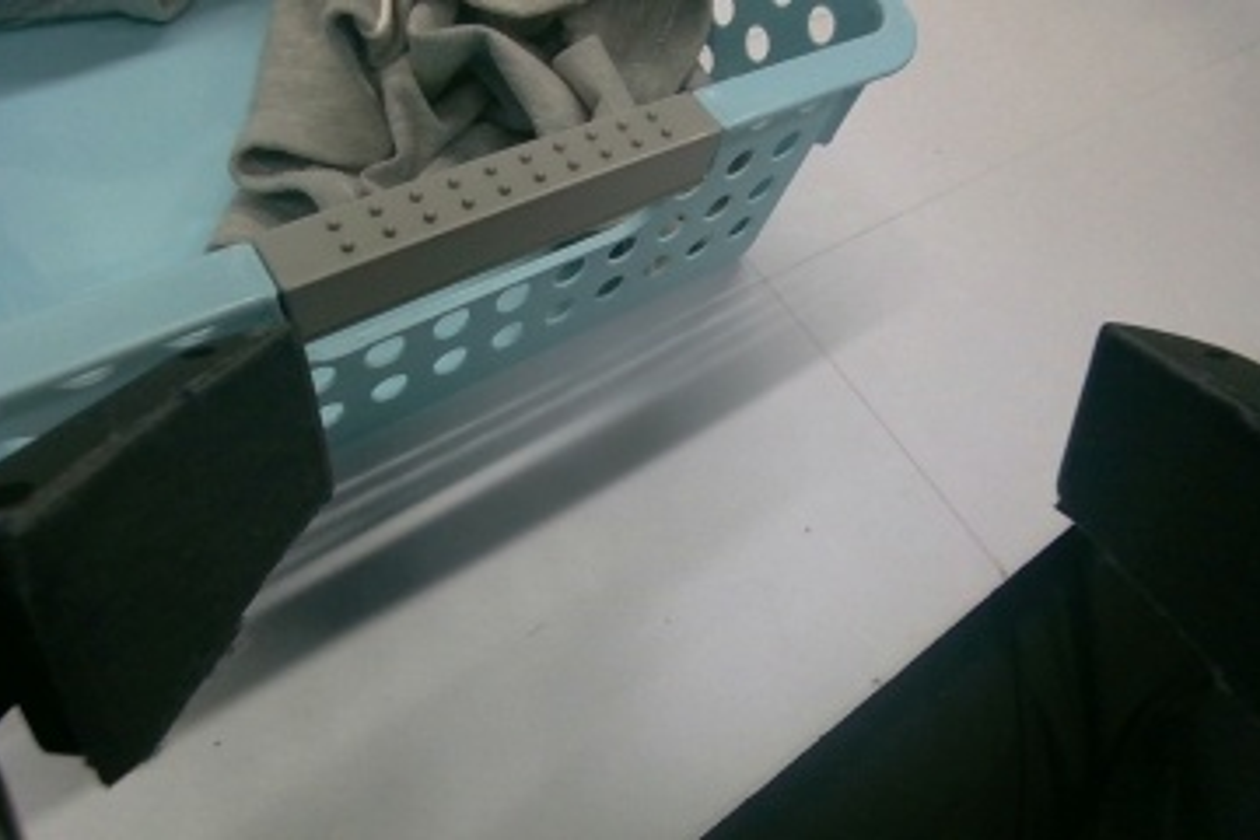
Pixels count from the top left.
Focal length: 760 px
true width of the grey studded handle strip located at 393,246: 16mm.
larger camera distance the grey cloth located at 407,85 or the grey studded handle strip located at 393,246: The grey cloth.
dist the grey cloth located at 407,85 to the grey studded handle strip located at 393,246: 104mm.
